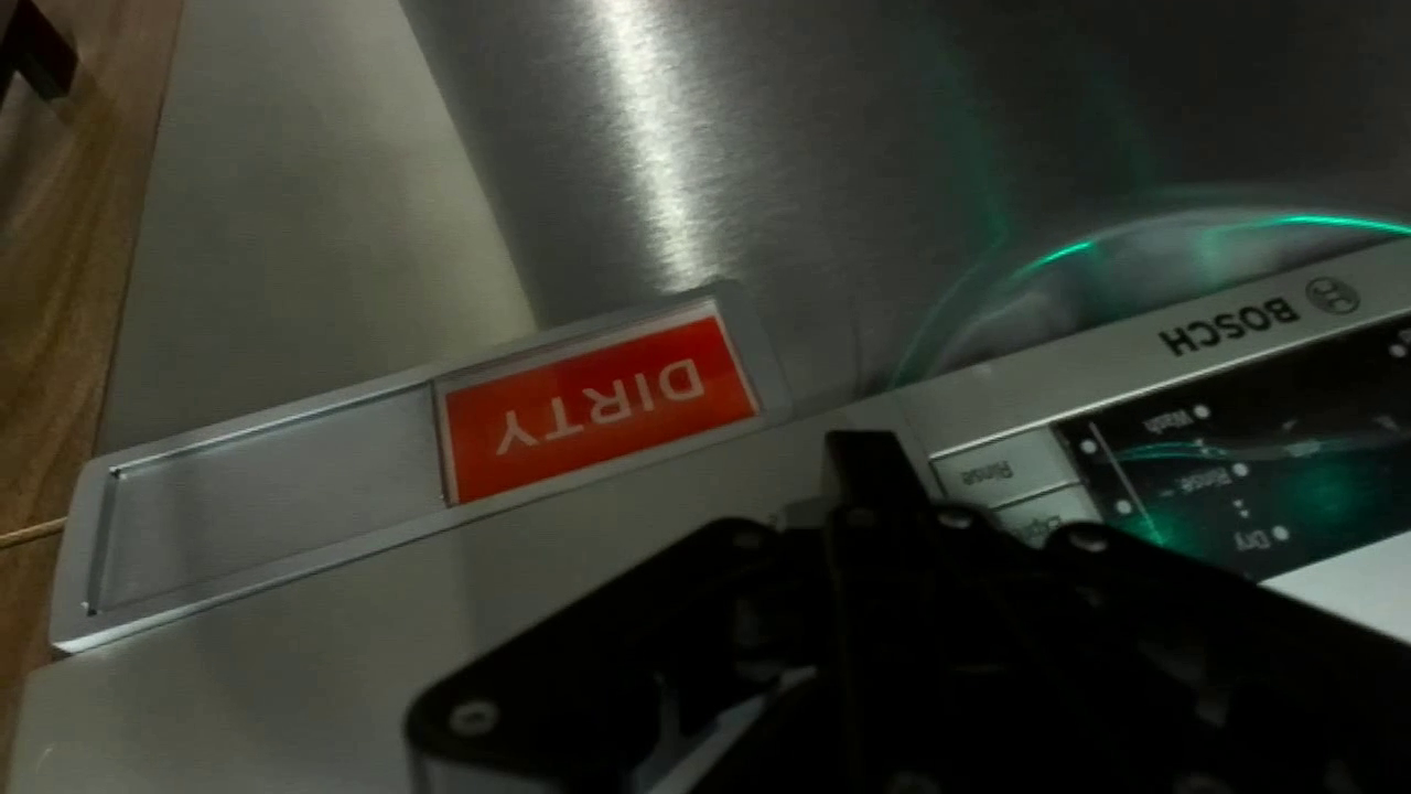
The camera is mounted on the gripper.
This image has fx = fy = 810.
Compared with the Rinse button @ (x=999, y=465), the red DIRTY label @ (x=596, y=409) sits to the left in the photo.
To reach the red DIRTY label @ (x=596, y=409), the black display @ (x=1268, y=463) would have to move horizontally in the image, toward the left.
